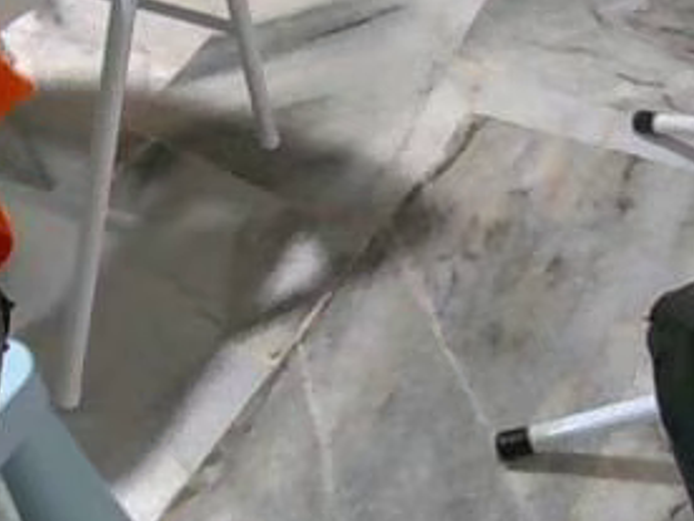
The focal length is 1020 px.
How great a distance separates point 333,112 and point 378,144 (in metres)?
0.082

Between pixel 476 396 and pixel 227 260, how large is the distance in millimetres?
305

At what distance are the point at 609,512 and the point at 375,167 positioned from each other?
0.491 m

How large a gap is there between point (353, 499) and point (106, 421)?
244 millimetres

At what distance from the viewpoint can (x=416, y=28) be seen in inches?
54.70

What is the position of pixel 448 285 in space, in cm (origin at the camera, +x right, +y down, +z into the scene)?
(10.5, 2.7, 107.0)

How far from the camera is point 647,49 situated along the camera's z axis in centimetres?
135.7

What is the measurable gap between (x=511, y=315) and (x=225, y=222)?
1.078 ft

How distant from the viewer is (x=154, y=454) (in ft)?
3.009

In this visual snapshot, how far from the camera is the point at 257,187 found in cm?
117.1

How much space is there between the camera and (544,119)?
1.257m

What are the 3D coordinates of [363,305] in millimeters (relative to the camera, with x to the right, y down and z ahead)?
(16, 47, 1048)

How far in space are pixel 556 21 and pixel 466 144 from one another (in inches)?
11.42

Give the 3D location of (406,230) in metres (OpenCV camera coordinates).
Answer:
(0.064, -0.032, 1.126)

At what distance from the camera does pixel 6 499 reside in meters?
0.879

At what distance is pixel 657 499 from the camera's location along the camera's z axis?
89.5cm

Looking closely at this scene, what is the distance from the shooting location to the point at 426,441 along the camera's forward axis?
934 millimetres

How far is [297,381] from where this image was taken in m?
0.979
